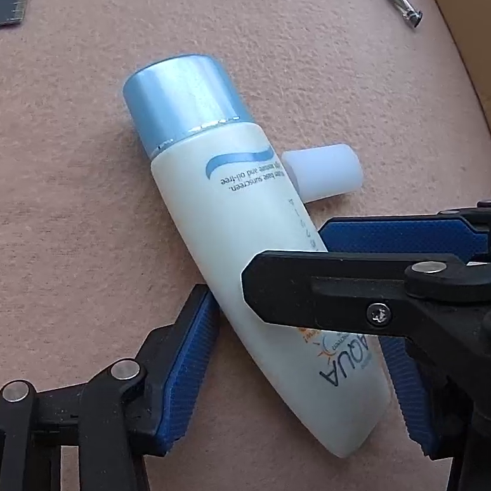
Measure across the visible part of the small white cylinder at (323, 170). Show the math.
Actual size: about 2.1 cm
Endpoints: (317, 147), (330, 197)
Size in the image = sqrt((330 - 317)^2 + (197 - 147)^2) = 52 px
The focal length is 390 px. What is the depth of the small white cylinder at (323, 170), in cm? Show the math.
Depth = focal length * actual size / size in the image = 390 * 2.1 / 52 = 15.8 cm
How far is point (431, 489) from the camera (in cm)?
13.6
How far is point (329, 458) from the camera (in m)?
0.12
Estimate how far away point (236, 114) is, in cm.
11.7
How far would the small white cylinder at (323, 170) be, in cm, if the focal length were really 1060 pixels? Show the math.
Depth = focal length * actual size / size in the image = 1060 * 2.1 / 52 = 42.8 cm
